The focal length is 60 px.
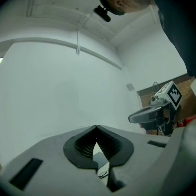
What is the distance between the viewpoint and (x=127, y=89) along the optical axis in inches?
55.00

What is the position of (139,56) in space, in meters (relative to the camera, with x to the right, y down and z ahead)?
(1.186, -1.162, 1.243)

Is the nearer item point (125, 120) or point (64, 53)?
point (64, 53)

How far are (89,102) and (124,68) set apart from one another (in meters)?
1.520

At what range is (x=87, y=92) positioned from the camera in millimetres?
655

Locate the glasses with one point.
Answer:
(103, 174)

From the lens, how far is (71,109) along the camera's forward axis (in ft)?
1.662

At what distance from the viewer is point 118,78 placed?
1.253 m

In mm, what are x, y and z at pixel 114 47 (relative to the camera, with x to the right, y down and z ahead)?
(607, -1864, 1683)

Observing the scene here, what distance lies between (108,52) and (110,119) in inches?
59.36

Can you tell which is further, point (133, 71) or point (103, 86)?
point (133, 71)

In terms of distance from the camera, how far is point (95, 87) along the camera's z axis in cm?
75.0

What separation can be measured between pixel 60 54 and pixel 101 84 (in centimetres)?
69.5

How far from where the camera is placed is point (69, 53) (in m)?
0.621

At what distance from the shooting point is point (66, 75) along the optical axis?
0.547 m

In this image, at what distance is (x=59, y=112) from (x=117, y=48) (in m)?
2.597

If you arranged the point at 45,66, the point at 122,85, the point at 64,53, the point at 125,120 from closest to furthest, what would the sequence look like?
1. the point at 45,66
2. the point at 64,53
3. the point at 125,120
4. the point at 122,85

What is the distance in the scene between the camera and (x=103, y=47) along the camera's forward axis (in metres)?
1.166
